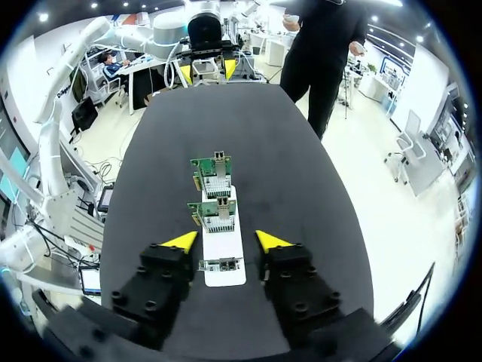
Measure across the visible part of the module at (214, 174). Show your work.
Physical size ≈ 6.9 cm
Edge pixels: (193, 177), (230, 173)
Size in the image = sqrt((230 - 193)^2 + (177 - 173)^2) = 37 px
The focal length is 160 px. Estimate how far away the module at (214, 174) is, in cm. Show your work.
Distance from the camera = focal length * physical size / size in the image = 160 * 6.9 / 37 = 29.8 cm
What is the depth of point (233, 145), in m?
0.467
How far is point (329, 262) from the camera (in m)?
0.264
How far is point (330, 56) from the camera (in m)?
0.610
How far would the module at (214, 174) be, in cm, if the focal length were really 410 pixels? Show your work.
Distance from the camera = focal length * physical size / size in the image = 410 * 6.9 / 37 = 76.5 cm
